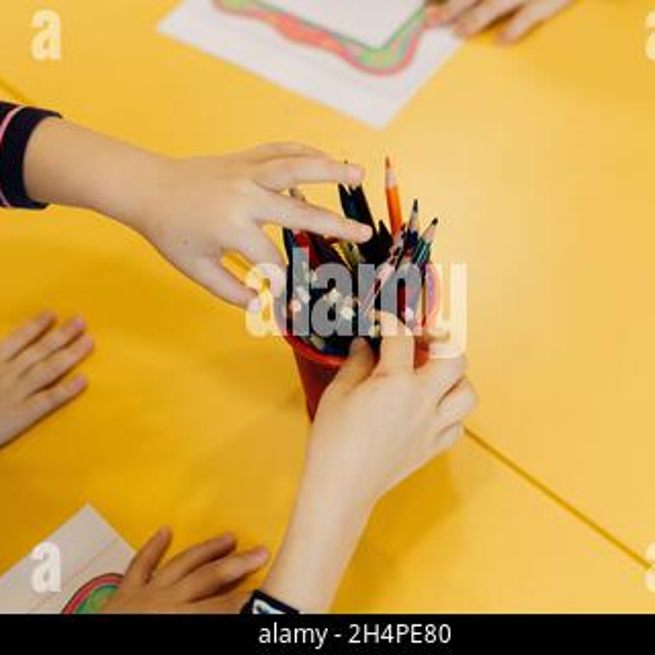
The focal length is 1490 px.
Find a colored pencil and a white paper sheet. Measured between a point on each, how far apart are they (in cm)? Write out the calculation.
Colored pencil: at (394, 197), depth ≈ 77.9 cm
White paper sheet: at (78, 572), depth ≈ 83.9 cm
Offset across the image ≈ 27.1 cm
Depth offset = 83.9 - 77.9 = 6.0 cm
Total distance = sqrt(offset across the image^2 + depth offset^2) = sqrt(27.1^2 + 6.0^2) = 27.8 cm
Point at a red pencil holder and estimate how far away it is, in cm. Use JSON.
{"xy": [330, 363], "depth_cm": 79.1}
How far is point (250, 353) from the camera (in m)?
0.905
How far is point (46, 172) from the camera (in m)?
0.872
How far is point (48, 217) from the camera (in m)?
0.972
